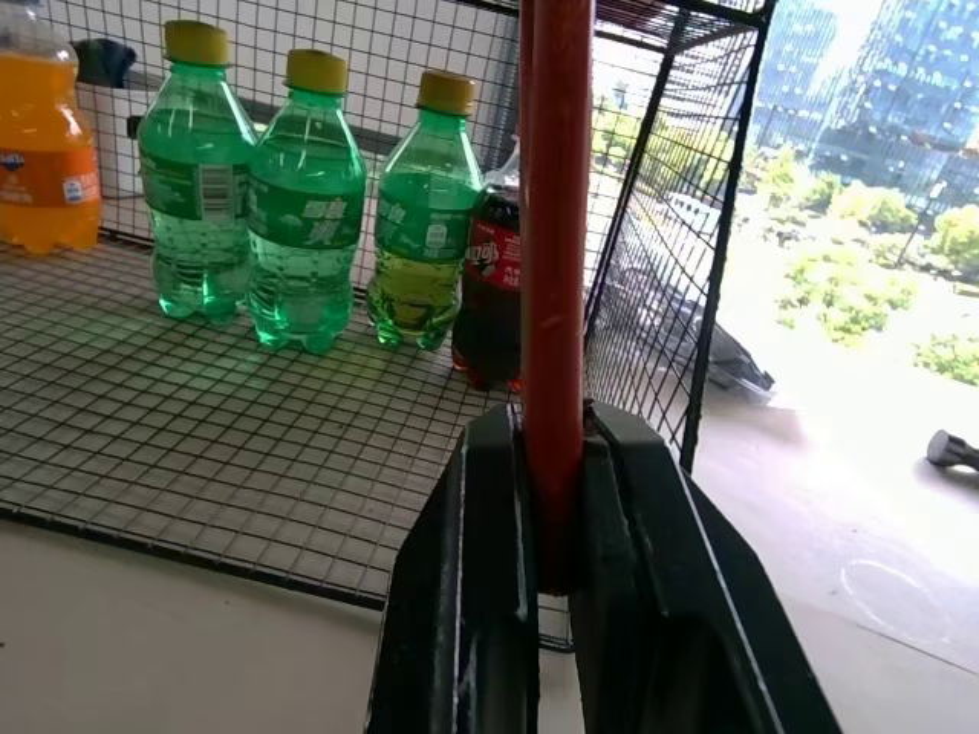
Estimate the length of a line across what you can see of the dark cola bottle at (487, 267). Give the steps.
True size ≈ 12.2 cm
Edge pixels: (486, 387), (488, 175)
Size in the image = √((488 − 486)² + (387 − 175)²) = 212 px
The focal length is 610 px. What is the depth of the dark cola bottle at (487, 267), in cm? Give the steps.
Depth = focal length × true size / size in the image = 610 × 12.2 / 212 = 35.1 cm
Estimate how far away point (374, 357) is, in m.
0.370
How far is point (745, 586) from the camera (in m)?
0.062
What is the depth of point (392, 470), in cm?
28.1
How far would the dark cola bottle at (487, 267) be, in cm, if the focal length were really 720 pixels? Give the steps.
Depth = focal length × true size / size in the image = 720 × 12.2 / 212 = 41.4 cm
